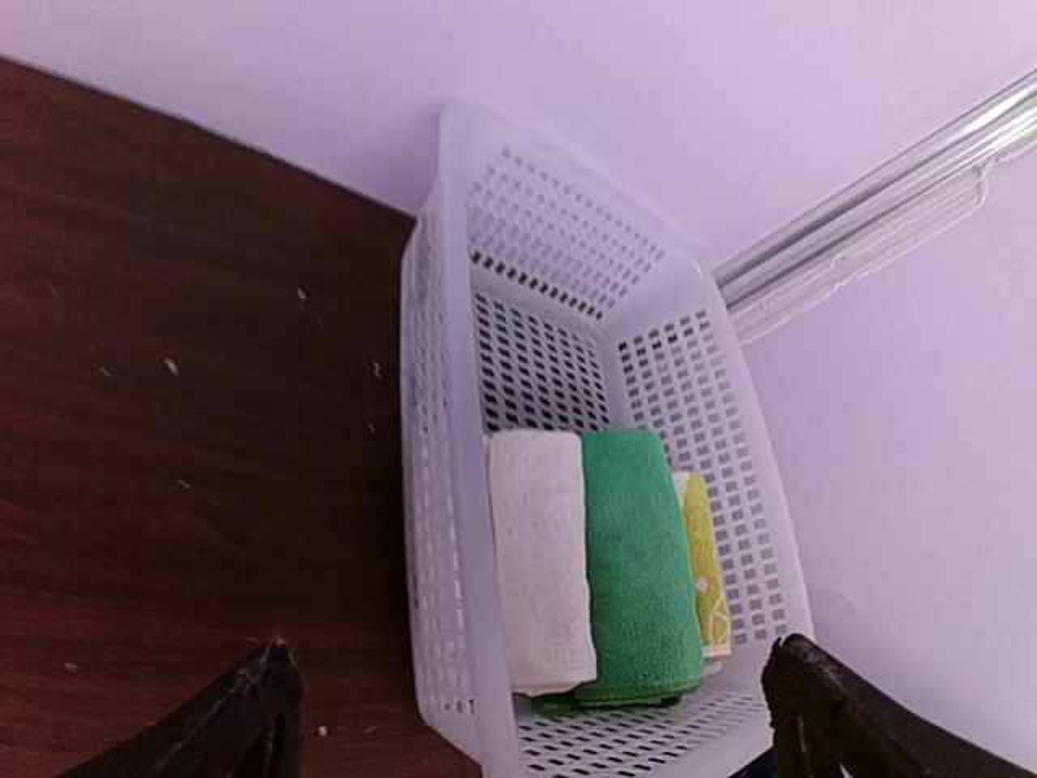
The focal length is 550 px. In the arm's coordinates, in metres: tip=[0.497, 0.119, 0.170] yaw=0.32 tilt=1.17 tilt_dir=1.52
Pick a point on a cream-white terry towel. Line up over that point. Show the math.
Cream-white terry towel: pixel (535, 465)
Going straight down, the gripper lands at: (290, 687)
Offset right in the picture ≈ 0.089 m
Offset up in the picture ≈ 0.115 m
Picture right, in the arm's axes = (cos(yaw), sin(yaw)) = (cos(0.32), sin(0.32)) = (0.949, 0.315)
Picture up, in the arm's axes = (-sin(yaw), cos(yaw)) = (-0.315, 0.949)
Move = offset right * picture right + offset up * picture up = 0.089 * (0.949, 0.315) + 0.115 * (-0.315, 0.949) = (0.048, 0.137) m
Target = tip + move = (0.497, 0.119) + (0.048, 0.137) = (0.545, 0.256) m
Distance to move = sqrt(0.048^2 + 0.137^2) = 0.145 m
Lined up before moving (within 0.02 m)? 0.145 >= 0.02, so no
